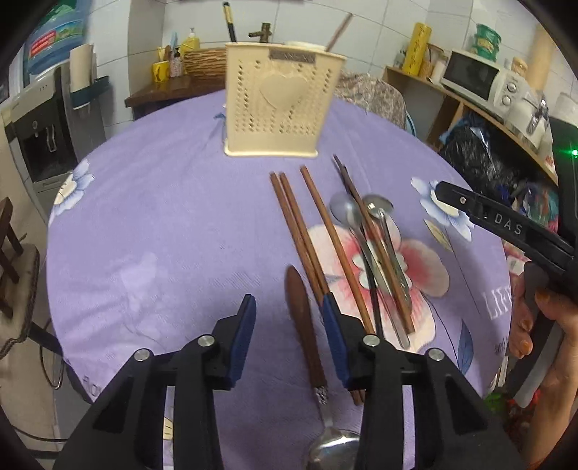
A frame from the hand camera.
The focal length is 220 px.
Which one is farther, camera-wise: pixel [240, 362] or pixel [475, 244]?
It's pixel [475, 244].

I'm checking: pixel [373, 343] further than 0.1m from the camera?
no

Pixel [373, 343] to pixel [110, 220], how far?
Looks like 0.251m.

